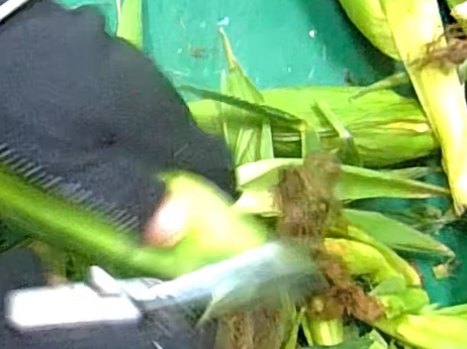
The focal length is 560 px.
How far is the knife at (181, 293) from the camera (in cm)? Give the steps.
Opposite edges: (5, 313), (316, 269)
Physical span across the view ≈ 11.8 cm
Apparent span = √((316 − 5)² + (313 − 269)²) = 314 px
Distance = focal length × physical span / apparent span = 560 × 11.8 / 314 = 21.0 cm
